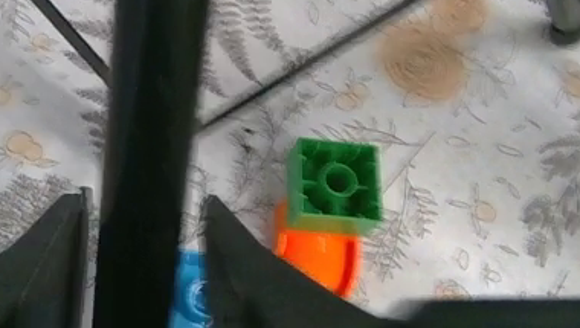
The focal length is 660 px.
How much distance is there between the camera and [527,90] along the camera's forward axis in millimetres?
345

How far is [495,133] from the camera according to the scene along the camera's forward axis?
331mm

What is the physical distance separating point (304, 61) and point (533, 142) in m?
0.113

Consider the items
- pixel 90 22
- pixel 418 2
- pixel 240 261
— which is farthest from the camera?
pixel 418 2

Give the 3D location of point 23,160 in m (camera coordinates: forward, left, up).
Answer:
(0.263, 0.112, 0.001)

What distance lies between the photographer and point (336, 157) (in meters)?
0.270

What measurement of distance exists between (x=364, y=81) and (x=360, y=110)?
16 millimetres

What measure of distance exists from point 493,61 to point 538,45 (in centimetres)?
2.8

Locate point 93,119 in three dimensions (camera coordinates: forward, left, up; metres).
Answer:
(0.279, 0.086, 0.019)

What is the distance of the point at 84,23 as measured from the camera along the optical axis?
295 mm

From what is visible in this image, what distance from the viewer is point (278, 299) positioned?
0.087m

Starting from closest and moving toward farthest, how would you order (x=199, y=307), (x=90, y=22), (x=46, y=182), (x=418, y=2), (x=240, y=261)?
(x=240, y=261) → (x=199, y=307) → (x=46, y=182) → (x=90, y=22) → (x=418, y=2)

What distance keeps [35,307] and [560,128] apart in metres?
0.302

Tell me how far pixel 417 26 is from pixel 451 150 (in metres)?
0.067

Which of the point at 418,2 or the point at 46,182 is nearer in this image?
the point at 46,182

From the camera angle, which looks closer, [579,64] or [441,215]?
[441,215]

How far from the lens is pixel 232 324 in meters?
0.103

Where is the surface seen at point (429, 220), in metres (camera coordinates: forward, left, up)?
(0.305, -0.058, -0.024)

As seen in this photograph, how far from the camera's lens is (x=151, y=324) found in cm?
9.8

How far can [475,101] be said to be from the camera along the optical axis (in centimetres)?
33.6

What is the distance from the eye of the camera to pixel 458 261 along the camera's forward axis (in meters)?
0.302

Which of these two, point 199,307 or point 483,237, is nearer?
point 199,307

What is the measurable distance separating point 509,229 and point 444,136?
0.159ft
